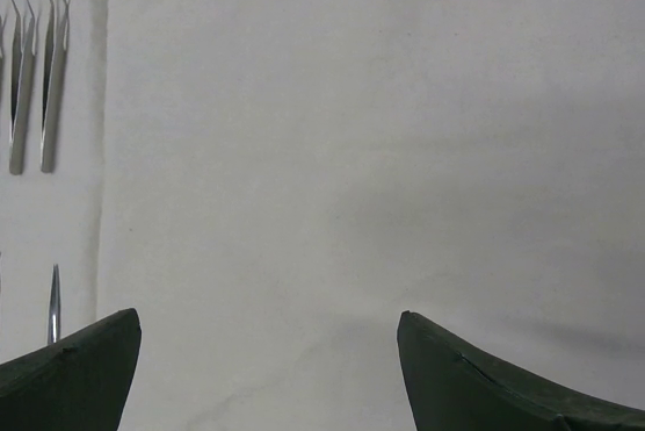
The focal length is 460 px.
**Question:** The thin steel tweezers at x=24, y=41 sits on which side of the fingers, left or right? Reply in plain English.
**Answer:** Aligning the TCP with the thin steel tweezers at x=24, y=41 requires a shift to the left.

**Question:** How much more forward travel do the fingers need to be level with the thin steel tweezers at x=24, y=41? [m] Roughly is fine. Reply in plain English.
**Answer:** Projected onto the approach axis, the distance from the fingertips to the thin steel tweezers at x=24, y=41 comes to 0.23 m.

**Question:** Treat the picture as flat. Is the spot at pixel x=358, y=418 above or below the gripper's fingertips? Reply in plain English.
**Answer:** In the picture, the spot at pixel x=358, y=418 is below the gripper's fingertips.

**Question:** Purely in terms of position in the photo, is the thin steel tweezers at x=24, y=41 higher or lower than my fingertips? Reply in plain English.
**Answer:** The thin steel tweezers at x=24, y=41 is higher in the photo.

